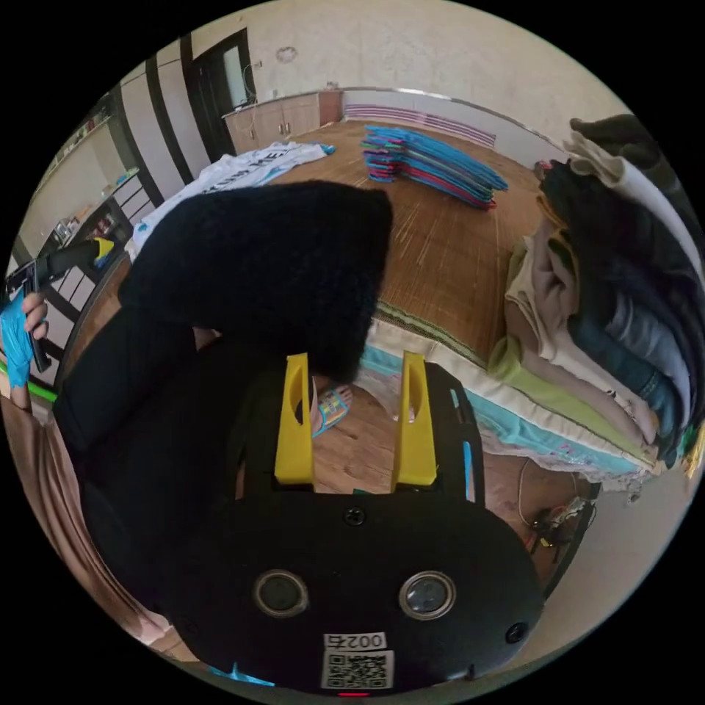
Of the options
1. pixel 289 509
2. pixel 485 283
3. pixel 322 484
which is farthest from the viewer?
pixel 322 484

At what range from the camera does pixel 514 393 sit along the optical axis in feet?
0.737

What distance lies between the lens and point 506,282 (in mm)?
284

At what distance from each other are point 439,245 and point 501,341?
0.636ft

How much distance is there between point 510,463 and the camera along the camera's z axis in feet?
2.070

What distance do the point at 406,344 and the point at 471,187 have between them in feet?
1.373

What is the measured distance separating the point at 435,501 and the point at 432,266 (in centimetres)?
31.3

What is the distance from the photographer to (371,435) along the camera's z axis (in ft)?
2.288

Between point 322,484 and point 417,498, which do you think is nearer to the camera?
point 417,498

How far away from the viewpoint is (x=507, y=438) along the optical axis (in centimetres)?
24.1

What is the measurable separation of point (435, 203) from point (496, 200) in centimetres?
28.9

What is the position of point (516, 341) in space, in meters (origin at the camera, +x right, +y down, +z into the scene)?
(0.191, -0.017, 0.198)

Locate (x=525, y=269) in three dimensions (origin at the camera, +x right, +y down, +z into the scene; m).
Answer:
(0.260, -0.132, 0.232)

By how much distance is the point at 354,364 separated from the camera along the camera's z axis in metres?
0.199

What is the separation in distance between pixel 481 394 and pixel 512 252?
12.75 inches

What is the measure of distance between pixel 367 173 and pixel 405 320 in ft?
1.616

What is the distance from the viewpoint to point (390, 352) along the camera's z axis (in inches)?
9.33

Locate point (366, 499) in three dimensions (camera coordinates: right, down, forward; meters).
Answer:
(0.003, 0.039, 0.048)

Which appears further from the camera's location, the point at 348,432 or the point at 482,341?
the point at 348,432

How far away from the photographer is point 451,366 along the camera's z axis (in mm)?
228

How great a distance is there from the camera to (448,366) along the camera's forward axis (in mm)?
228

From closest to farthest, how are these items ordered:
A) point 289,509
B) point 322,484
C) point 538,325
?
point 289,509 → point 538,325 → point 322,484
